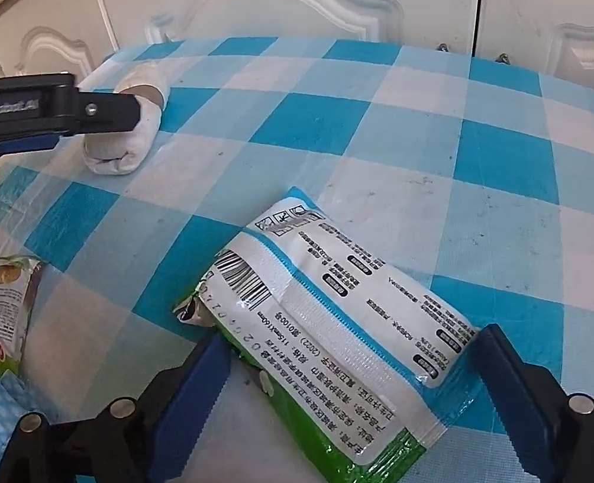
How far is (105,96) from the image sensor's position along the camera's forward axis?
14.7 centimetres

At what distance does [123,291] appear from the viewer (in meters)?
0.152

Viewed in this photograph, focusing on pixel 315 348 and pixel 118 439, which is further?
pixel 315 348

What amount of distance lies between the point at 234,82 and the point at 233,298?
7.66 inches

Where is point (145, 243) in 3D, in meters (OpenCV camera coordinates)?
(-0.074, 0.001, 0.167)

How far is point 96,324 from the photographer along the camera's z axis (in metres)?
0.143

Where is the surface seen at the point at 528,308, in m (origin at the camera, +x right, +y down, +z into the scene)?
(0.087, 0.026, 0.117)

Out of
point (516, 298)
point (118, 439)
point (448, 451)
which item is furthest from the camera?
point (516, 298)

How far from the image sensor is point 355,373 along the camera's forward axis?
10.1 cm

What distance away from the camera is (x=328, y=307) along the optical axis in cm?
11.4

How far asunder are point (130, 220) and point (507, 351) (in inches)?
7.00

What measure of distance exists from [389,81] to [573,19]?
17.1 cm

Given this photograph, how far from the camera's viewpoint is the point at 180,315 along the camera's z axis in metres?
0.133

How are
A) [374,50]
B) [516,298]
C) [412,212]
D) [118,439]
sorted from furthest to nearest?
[374,50], [412,212], [516,298], [118,439]

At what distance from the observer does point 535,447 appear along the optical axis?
5.8 cm

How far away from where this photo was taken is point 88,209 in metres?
0.191

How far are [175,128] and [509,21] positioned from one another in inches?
10.54

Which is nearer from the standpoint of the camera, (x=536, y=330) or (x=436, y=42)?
(x=536, y=330)

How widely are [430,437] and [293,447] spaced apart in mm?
43

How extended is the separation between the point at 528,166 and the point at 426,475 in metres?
0.158

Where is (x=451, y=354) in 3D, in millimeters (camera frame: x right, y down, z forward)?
(47, 35, 102)

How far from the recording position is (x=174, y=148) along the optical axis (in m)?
0.211

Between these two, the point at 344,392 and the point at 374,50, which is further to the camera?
the point at 374,50
